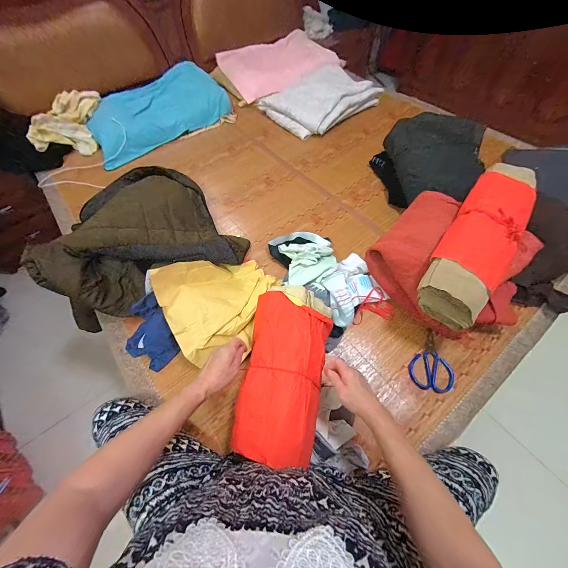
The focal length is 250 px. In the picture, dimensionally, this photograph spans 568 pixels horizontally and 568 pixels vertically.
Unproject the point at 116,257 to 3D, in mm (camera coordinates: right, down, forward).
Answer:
(-466, -74, 691)

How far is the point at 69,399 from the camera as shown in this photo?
3.234ft

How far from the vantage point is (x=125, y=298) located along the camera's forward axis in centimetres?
69.4

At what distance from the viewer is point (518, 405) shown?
1.032m

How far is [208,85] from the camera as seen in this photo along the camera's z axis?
126.1cm

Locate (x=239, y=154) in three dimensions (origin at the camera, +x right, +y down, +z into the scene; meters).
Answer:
(-0.201, -0.590, 1.131)

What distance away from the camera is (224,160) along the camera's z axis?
111.0 cm

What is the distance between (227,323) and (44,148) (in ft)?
3.955

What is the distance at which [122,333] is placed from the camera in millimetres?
713

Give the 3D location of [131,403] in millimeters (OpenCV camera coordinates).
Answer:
(-338, 266, 552)

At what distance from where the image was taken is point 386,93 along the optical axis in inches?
48.85

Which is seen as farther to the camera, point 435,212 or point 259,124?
point 259,124

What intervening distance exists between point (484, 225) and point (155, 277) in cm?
82.2

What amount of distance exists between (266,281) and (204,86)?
1.190 metres

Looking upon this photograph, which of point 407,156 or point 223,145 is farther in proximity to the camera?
point 223,145

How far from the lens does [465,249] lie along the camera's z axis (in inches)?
23.18

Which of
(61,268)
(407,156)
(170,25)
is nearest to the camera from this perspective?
(61,268)

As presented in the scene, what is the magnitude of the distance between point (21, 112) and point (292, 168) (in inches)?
51.02

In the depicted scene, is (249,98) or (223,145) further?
(249,98)

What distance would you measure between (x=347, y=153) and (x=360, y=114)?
0.283 meters

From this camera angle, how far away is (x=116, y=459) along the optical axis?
327 millimetres

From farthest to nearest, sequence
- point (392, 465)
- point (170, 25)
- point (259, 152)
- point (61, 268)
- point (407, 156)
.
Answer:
point (170, 25), point (259, 152), point (407, 156), point (61, 268), point (392, 465)

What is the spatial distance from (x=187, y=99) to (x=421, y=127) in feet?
3.544
